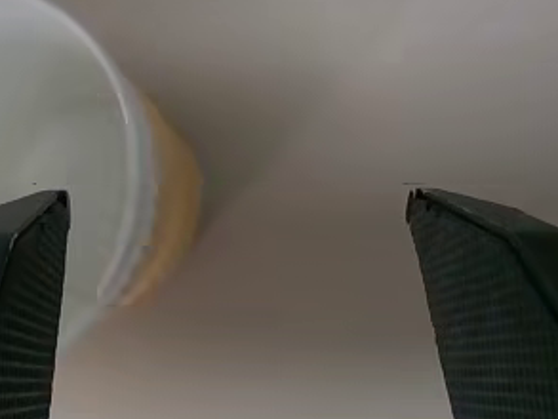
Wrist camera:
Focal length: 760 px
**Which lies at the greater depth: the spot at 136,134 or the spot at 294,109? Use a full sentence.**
Between the spot at 136,134 and the spot at 294,109, the one lying at greater depth is the spot at 294,109.

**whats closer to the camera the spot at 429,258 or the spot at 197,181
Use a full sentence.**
Comparing how far the spot at 429,258 and the spot at 197,181 are from the camera, the nearer is the spot at 429,258.

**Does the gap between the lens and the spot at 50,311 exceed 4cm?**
Yes.

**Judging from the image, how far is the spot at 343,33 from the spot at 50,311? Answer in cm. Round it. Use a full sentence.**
Between the spot at 343,33 and the spot at 50,311, the distance is 14cm.

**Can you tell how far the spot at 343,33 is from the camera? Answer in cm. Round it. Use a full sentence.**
Relative to the camera, the spot at 343,33 sits at a depth of 20cm.

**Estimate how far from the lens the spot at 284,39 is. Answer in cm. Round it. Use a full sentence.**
From where the picture was taken, the spot at 284,39 is about 20cm away.

